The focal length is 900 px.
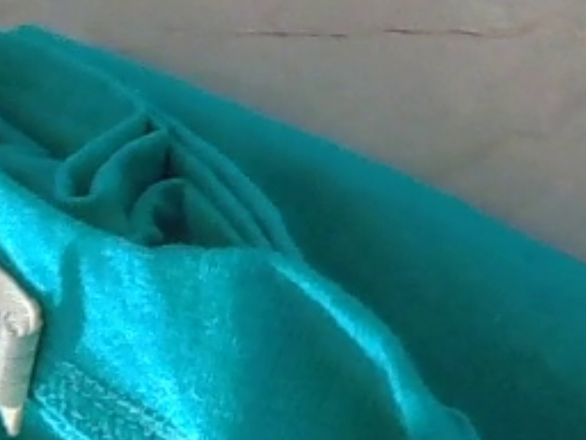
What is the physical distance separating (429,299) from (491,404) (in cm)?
2.1

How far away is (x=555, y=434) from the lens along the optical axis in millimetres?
132

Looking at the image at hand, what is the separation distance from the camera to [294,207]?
0.169 metres

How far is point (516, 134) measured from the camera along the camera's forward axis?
0.155m

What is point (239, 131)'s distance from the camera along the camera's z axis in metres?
0.186

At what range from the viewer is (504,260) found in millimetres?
145

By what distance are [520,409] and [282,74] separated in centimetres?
9.2

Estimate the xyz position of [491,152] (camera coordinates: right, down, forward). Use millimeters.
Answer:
(35, -12, 159)

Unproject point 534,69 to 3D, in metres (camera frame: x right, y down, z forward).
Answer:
(0.042, -0.026, 0.153)

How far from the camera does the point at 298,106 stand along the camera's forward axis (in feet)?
0.627

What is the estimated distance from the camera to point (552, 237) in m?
0.150

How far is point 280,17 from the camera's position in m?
0.195

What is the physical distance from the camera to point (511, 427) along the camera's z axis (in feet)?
0.449

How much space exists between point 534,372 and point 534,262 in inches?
0.72

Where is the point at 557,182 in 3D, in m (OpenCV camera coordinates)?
(0.045, -0.006, 0.150)

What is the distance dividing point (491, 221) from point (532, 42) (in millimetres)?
32
